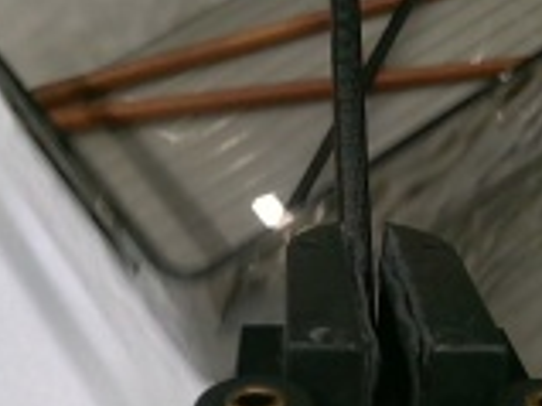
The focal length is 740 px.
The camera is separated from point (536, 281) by 10 inches.
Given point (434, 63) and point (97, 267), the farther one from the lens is point (434, 63).
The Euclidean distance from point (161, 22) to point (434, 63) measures 5 inches.
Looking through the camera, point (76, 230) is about 11 inches away.
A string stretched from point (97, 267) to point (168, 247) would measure 1 inch.
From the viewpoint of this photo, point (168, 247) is 10 inches away.
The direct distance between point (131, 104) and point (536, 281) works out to 6 inches.
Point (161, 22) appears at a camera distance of 13 inches.
